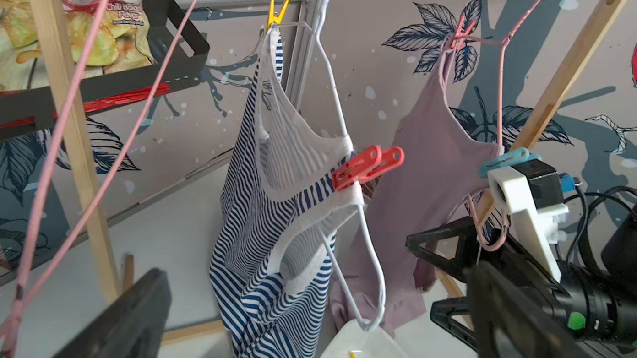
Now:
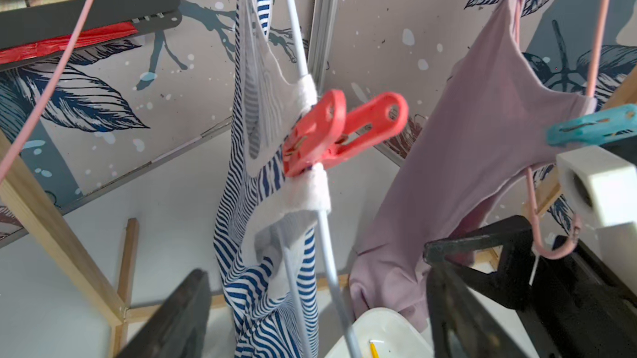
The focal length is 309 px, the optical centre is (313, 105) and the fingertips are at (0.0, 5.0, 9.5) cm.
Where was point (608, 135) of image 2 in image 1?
[512, 163]
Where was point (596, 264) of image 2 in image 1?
[514, 243]
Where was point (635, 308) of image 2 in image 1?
[533, 264]
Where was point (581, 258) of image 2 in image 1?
[507, 242]
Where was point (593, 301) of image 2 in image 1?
[511, 262]
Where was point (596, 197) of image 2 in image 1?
[507, 195]
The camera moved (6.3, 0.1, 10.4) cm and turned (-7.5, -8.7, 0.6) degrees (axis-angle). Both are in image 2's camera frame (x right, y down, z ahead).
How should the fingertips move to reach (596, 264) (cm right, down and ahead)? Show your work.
Match in image 1: (514, 243)
Lens distortion: small
With the camera's turn undone = (514, 243) rotated by (7.5, 8.7, -0.6) degrees = (577, 208)
Parallax in y = 208 - 264 = -56 px
Pixels from centre = 208 - 105 = 103 px
Depth = (focal length * move down - pixels from centre * move ahead) / parallax = (309 * 0.1 - 103 * 10.4) / (-56) = (30.9 - 1071.2) / (-56) = -1040.3 / (-56) = 18.6 cm
Right of the camera ~ 17.1 cm
Down from the camera ~ 9.0 cm
From the fingertips = (right, down, depth) - fingertips = (17.1, 9.0, 18.6) - (0.0, 5.0, 9.5) = (17.1, 4.0, 9.1) cm
Between the fingers? no
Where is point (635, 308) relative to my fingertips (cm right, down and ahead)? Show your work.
Match in image 1: (533, 264)
Lens distortion: small
With the camera's turn undone = (533, 264) rotated by (7.5, 8.7, -0.6) degrees = (598, 230)
Parallax in y = 230 - 308 = -78 px
Pixels from centre = 230 - 105 = 125 px
Depth = (focal length * move down - pixels from centre * move ahead) / parallax = (309 * 0.1 - 125 * 10.4) / (-78) = (30.9 - 1300) / (-78) = -1269.1 / (-78) = 16.3 cm
Right of the camera ~ 17.0 cm
Down from the camera ~ 10.1 cm
From the fingertips = (right, down, depth) - fingertips = (17.0, 10.1, 16.3) - (0.0, 5.0, 9.5) = (17.0, 5.1, 6.8) cm
Between the fingers? no
